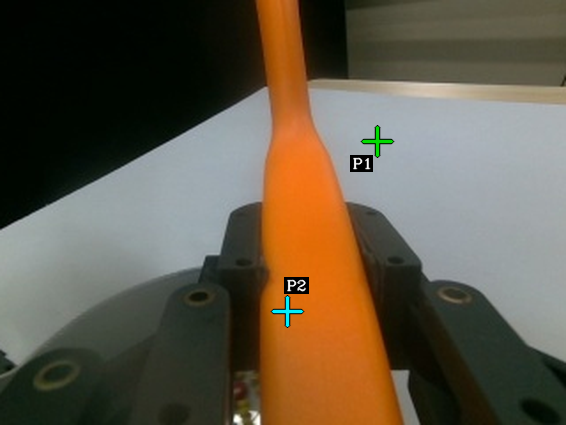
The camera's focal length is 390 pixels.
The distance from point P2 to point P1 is 11.9 inches.
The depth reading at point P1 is 13.8 inches.
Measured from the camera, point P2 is 2.9 inches away.
